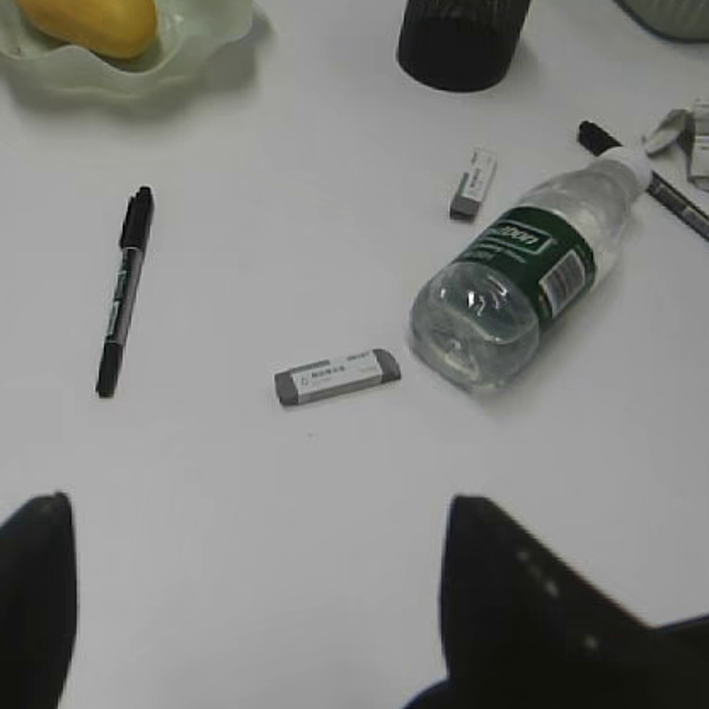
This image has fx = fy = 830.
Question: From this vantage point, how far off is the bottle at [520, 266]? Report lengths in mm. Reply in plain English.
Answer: The range from the camera to the bottle at [520, 266] is 381 mm.

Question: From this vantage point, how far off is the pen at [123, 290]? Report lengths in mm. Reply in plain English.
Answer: The range from the camera to the pen at [123, 290] is 441 mm.

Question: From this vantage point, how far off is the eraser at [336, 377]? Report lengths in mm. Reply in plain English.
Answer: The range from the camera to the eraser at [336, 377] is 412 mm.

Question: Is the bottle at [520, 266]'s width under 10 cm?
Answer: yes

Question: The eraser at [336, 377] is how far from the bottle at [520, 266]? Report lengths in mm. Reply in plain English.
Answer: A string stretched from the bottle at [520, 266] to the eraser at [336, 377] would measure 100 mm.

